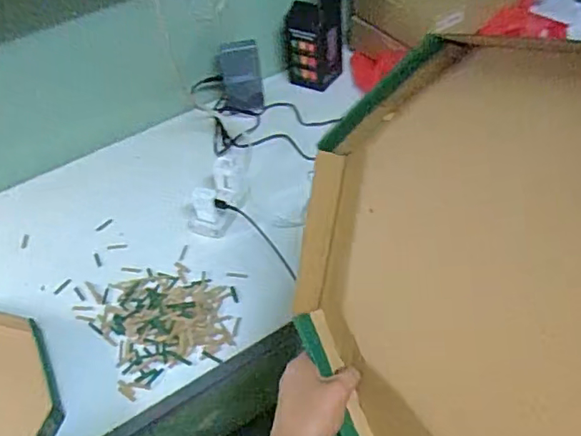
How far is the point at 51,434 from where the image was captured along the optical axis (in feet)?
2.174

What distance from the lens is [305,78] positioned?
3.632 ft

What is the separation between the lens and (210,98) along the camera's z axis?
42.50 inches

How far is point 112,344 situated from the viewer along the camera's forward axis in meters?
0.746

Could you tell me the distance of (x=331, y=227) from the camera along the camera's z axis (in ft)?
1.691

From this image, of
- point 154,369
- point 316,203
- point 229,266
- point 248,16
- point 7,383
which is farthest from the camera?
point 248,16

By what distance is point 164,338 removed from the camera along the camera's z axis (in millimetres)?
744

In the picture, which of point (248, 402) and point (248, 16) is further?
point (248, 16)

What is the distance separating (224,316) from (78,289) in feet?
0.769

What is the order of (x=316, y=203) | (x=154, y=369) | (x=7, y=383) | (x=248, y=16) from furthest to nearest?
(x=248, y=16) → (x=7, y=383) → (x=154, y=369) → (x=316, y=203)

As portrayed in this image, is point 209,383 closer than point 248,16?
Yes

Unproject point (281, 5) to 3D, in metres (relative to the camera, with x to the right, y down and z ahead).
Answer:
(-0.018, -0.411, 1.055)

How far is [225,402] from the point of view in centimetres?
74.3

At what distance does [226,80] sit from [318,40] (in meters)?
0.194

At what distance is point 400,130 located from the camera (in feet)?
1.485

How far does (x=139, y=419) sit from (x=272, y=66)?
0.704 meters

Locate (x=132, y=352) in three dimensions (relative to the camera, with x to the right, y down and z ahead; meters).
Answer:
(-0.213, 0.181, 0.735)

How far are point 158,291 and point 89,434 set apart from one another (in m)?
0.214

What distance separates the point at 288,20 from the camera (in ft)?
3.483

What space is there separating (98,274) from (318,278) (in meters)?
0.456

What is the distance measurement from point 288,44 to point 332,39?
0.089 m

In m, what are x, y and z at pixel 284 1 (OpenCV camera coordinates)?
(-0.012, -0.420, 1.056)

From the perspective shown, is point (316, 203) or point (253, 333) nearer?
point (316, 203)
